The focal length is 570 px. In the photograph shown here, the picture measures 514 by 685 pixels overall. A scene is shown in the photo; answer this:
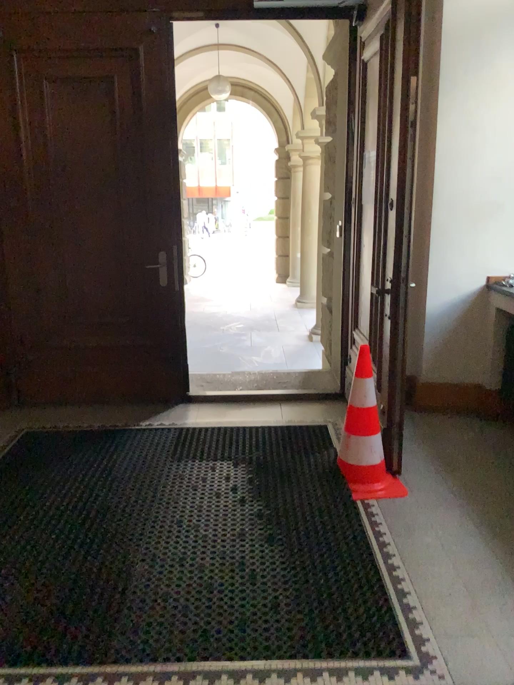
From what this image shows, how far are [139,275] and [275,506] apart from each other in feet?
6.52

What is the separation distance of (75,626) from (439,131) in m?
3.35

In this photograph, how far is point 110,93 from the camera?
12.4ft

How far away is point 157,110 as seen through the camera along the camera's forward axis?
3771 mm

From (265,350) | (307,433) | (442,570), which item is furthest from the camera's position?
(265,350)

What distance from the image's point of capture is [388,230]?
9.37 ft

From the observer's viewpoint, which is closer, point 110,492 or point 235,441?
point 110,492

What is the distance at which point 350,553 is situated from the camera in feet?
7.91

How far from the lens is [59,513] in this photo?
2752 mm

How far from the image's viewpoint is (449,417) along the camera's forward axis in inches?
154

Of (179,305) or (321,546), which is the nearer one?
(321,546)

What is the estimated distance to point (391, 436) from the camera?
3.07m

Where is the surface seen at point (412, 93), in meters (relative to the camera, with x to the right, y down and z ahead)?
(0.72, -1.11, 2.62)

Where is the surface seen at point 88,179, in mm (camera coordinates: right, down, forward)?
(-1146, -1065, 3902)

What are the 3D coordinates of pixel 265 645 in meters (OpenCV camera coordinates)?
(0.03, 1.05, 1.94)

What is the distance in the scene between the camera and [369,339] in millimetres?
3016

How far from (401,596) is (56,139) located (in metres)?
3.43

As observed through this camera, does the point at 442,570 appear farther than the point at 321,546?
No

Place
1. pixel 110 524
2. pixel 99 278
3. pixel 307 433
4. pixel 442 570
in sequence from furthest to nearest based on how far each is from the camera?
1. pixel 99 278
2. pixel 307 433
3. pixel 110 524
4. pixel 442 570

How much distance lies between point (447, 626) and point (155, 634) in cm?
102

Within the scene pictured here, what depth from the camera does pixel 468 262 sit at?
377 cm

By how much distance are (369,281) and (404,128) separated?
2.59 ft

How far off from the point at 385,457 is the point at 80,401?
7.56ft
